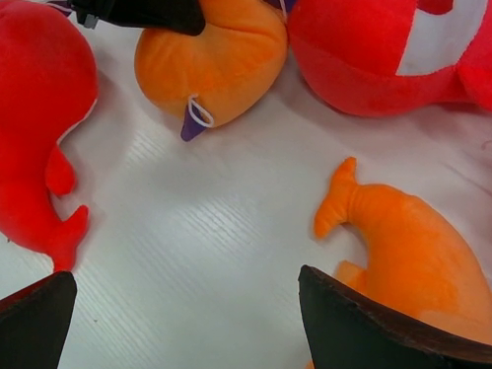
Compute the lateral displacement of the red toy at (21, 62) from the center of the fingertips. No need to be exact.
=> 0.12 m left
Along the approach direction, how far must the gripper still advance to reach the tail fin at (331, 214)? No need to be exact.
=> 0.11 m
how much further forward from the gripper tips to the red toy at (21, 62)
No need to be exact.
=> 0.19 m
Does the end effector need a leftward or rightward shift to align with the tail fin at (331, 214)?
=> right
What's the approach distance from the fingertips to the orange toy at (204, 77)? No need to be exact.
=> 0.18 m
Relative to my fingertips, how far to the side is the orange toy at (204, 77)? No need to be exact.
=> 0.01 m right
